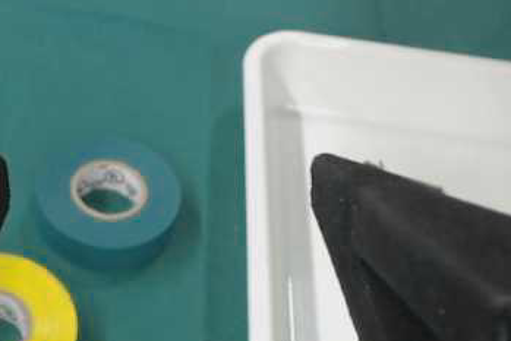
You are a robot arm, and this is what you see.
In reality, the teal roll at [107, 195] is 70 millimetres wide.
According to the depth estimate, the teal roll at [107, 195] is 472 millimetres from the camera.
